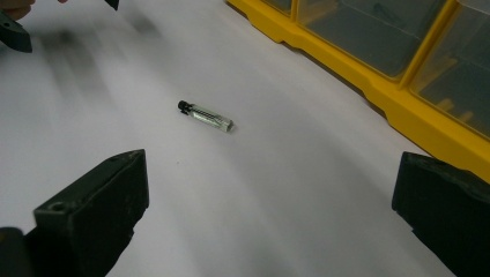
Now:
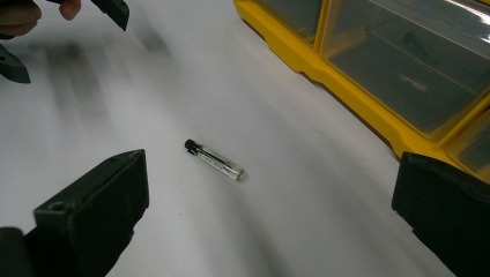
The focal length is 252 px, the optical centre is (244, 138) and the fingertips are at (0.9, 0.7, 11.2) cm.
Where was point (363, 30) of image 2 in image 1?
[334, 1]
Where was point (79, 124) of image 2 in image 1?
[78, 97]
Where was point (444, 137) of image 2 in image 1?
[403, 76]
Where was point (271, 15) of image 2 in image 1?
out of view
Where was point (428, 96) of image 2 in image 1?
[393, 49]
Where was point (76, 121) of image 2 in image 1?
[76, 95]
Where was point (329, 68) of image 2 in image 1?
[306, 33]
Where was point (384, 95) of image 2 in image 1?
[354, 49]
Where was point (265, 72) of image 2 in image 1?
[248, 44]
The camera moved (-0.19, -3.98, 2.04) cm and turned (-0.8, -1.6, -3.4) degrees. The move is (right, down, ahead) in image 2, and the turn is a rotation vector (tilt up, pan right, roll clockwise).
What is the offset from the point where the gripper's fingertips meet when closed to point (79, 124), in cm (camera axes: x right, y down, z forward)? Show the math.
In image 1: (78, 97)
Lens distortion: small
With the camera's turn undone = (78, 97) rotated by (0.8, 1.6, 3.4) degrees = (90, 85)
Shift in y = 85 - 124 = -39 px
Pixels from centre = 85 - 138 = -53 px
Depth = (focal length · move down - pixels from centre · move ahead) / shift = (252 · (-3.98) - (-53) · 2.04) / (-39) = (-1002.96 - (-108.12)) / (-39) = -894.84 / (-39) = 22.9 cm
Right of the camera ≈ -15.2 cm
Down from the camera ≈ -1.3 cm
Offset = (right, down, depth) - fingertips = (-15.2, -1.3, 22.9) - (0.9, 0.7, 11.2) = (-16.1, -2.0, 11.7) cm
Between the fingers? no
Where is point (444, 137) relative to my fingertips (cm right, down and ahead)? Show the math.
In image 1: (403, 76)
Lens distortion: small
With the camera's turn undone = (403, 76) rotated by (0.8, 1.6, 3.4) degrees = (417, 81)
Shift in y = 81 - 137 = -56 px
Pixels from centre = 81 - 138 = -57 px
Depth = (focal length · move down - pixels from centre · move ahead) / shift = (252 · (-3.98) - (-57) · 2.04) / (-56) = (-1002.96 - (-116.28)) / (-56) = -886.68 / (-56) = 15.8 cm
Right of the camera ≈ 12.7 cm
Down from the camera ≈ 0.0 cm
Offset = (right, down, depth) - fingertips = (12.7, 0.0, 15.8) - (0.9, 0.7, 11.2) = (11.8, -0.7, 4.6) cm
Between the fingers? no
